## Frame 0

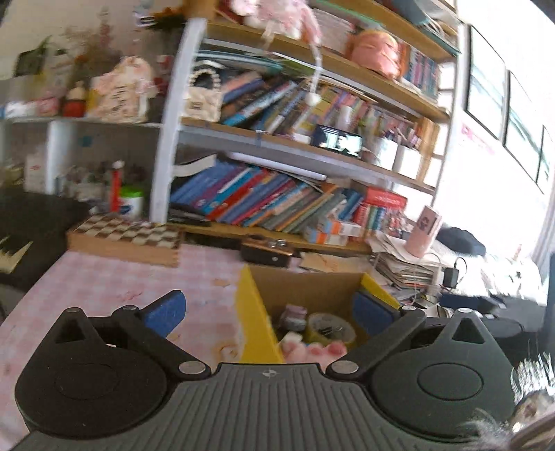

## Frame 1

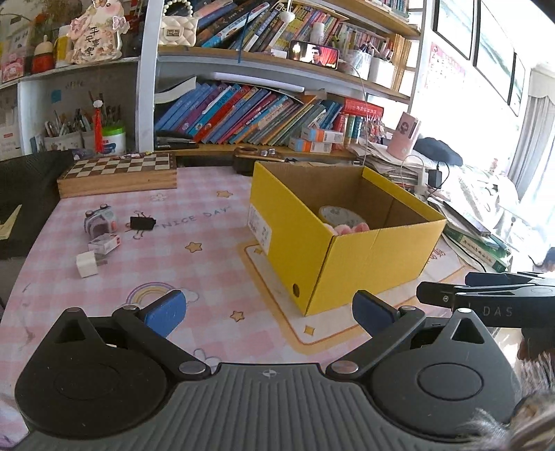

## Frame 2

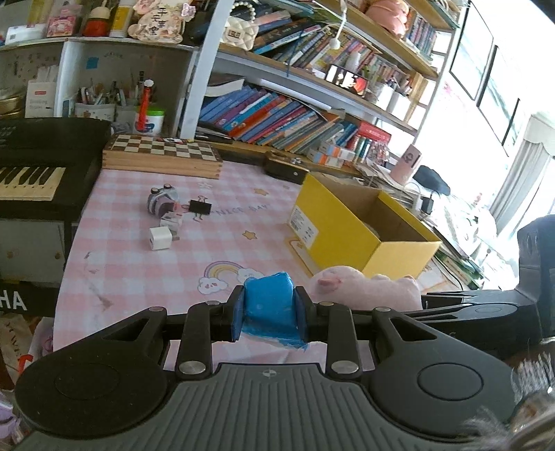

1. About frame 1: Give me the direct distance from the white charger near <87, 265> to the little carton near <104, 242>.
~41 millimeters
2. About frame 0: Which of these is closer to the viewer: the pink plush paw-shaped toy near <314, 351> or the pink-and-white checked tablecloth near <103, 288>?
the pink plush paw-shaped toy
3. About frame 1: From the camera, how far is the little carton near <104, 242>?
~308 millimeters
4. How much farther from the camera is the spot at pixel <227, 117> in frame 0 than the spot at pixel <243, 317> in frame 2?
538 millimeters
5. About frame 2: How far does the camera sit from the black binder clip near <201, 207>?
~463 millimeters
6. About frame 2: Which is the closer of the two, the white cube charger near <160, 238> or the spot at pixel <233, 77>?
the white cube charger near <160, 238>
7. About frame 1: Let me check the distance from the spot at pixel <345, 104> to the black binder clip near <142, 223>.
~815 millimeters
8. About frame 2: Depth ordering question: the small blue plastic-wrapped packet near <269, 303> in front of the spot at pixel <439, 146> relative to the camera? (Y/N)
Y
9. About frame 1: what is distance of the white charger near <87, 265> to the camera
~278 millimeters
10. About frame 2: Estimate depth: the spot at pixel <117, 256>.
~312 millimeters
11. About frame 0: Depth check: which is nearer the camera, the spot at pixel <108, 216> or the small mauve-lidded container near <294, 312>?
the small mauve-lidded container near <294, 312>
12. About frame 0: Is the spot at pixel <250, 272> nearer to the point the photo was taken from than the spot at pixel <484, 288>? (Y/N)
Y
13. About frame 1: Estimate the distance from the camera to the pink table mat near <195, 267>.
~342 millimeters
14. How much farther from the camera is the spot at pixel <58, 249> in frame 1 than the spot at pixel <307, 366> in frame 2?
253 millimeters
